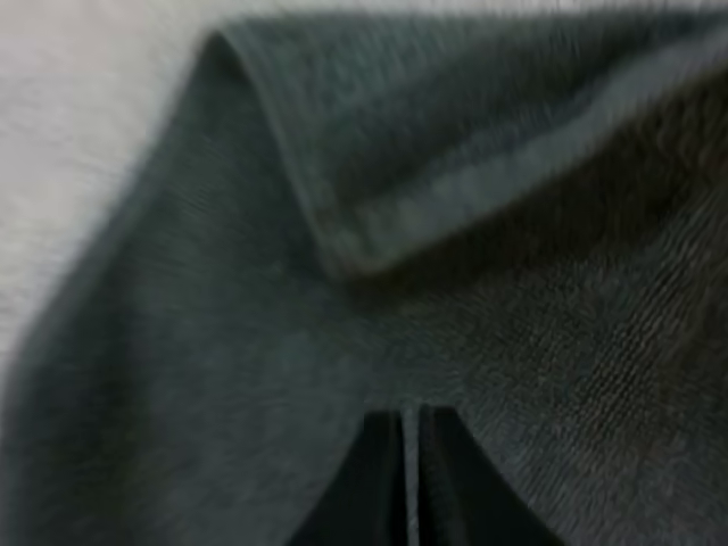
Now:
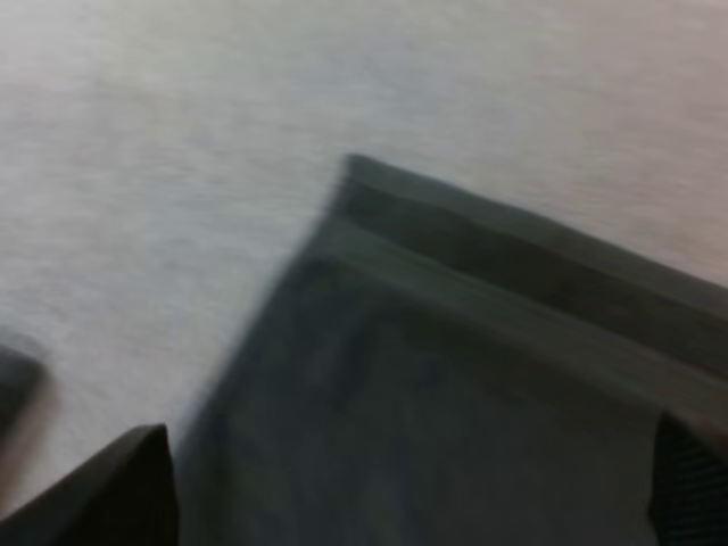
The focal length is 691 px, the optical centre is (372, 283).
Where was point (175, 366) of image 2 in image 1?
[30, 200]
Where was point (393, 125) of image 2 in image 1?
out of view
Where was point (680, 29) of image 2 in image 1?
out of view
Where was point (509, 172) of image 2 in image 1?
out of view
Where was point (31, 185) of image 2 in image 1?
out of view
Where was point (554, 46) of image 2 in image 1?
out of view
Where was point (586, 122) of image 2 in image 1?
out of view
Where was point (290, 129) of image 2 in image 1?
out of view
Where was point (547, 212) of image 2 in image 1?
out of view
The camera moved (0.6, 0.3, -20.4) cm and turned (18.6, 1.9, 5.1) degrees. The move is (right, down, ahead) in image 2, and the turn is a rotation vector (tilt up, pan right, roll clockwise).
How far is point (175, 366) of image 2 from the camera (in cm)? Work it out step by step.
In image 1: (30, 200)
Lens distortion: small
Without the rotation = (30, 200) rotated by (-18.6, -1.9, -5.1) degrees = (-3, 460)
Disparity in x = -3 - 175 = -178 px
Pixels from centre = -3 - 372 = -375 px
Depth = (focal length × move right - pixels from centre × move ahead) / disparity = (691 × 0.6 - (-375) × (-20.4)) / (-178) = (414.6 - 7650) / (-178) = -7235.4 / (-178) = 40.6 cm
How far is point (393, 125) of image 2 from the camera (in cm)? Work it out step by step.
In image 1: out of view, so can't triangulate
Depth by eye ≈ 41.5 cm
